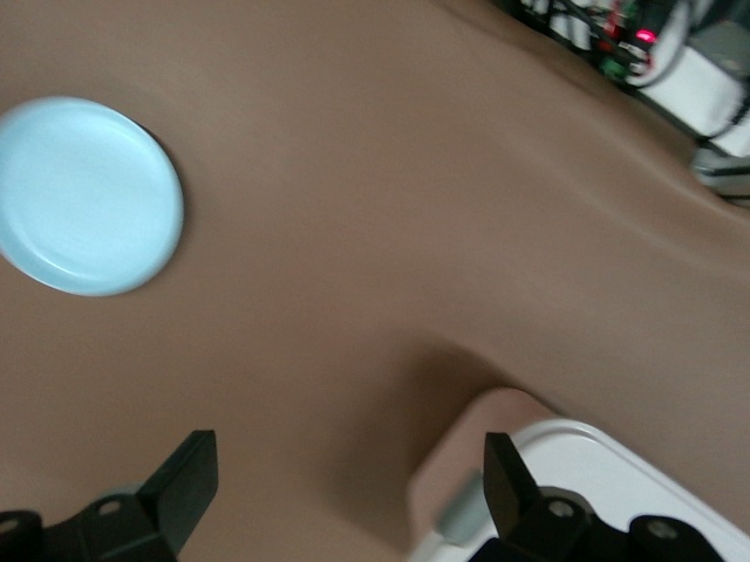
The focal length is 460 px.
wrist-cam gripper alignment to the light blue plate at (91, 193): 27.6 cm to the left, then 12.9 cm up
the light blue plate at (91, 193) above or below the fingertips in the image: above
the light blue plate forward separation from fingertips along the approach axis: 29.6 cm
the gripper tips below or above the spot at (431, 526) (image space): above
